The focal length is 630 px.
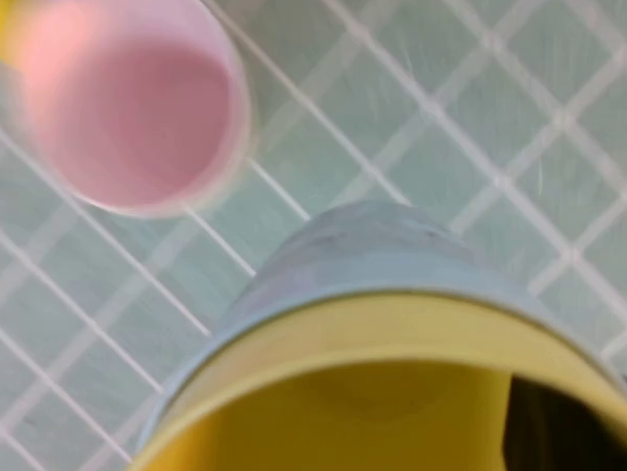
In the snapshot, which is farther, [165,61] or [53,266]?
[53,266]

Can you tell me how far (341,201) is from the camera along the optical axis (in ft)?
1.081

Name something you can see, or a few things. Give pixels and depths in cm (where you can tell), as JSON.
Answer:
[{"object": "yellow cup", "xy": [350, 414]}, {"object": "light blue cup", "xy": [381, 257]}, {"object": "pink cup", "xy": [131, 112], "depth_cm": 26.9}]

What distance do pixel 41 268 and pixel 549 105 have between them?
280mm

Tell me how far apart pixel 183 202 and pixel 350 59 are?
0.385 feet

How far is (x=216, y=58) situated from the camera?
277 millimetres

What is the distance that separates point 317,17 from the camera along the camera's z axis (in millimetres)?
315

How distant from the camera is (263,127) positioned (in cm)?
32.6

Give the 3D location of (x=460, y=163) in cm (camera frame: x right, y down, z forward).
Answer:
(7.8, -3.8, 33.4)

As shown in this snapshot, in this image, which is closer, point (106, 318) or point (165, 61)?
point (165, 61)

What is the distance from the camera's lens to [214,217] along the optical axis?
335mm

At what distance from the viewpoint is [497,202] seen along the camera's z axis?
1.100ft

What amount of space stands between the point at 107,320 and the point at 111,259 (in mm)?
33

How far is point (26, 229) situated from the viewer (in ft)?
1.092

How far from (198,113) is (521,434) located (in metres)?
0.229

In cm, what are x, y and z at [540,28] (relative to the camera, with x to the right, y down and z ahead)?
(11.5, -10.6, 32.4)

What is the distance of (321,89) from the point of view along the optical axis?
32.0 cm
